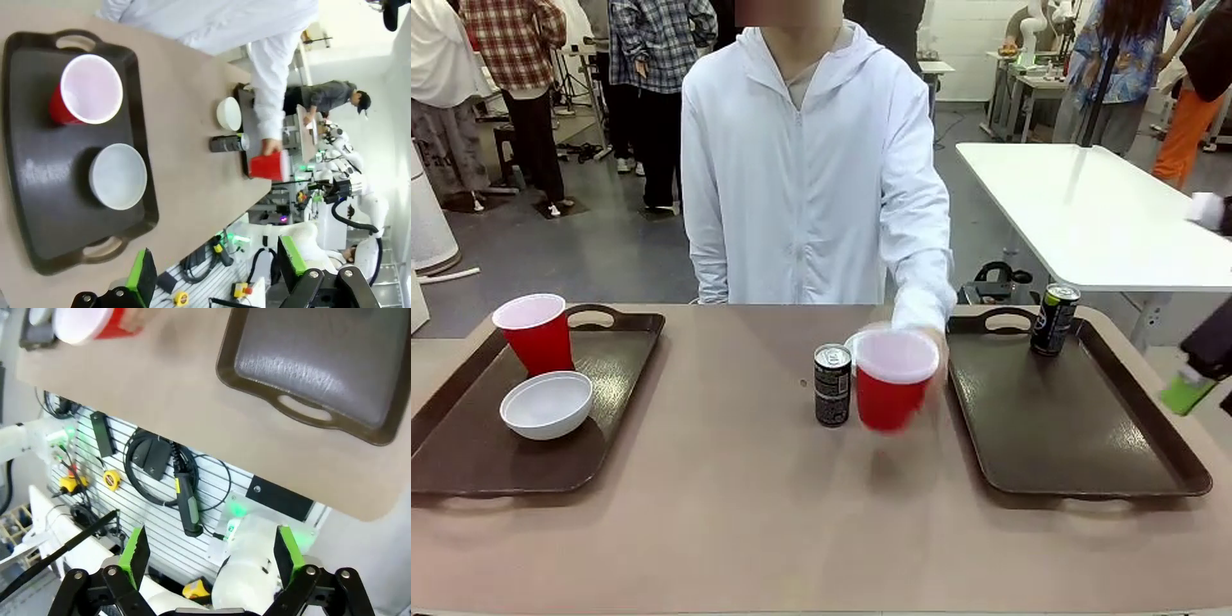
- Could you estimate how far the red cup at pixel 91,88 is from the camera?
- 13.2 in
- Does the tray at pixel 26,127 lie farther from the camera than the can at pixel 227,143? True or false?
- false
- If you measured from the camera, would the surface at 182,246 or the white bowl at pixel 117,176 be closer?
- the white bowl at pixel 117,176
- is the surface at 233,219 closer than 80 in to the camera
True or false?
- true
- depth check: the surface at 216,206 beyond the surface at 60,213? True or false?
- true
- How much distance separates the camera from the surface at 244,171?
- 36.3 in
- Depth reading at the surface at 247,11?
- 21.2 in
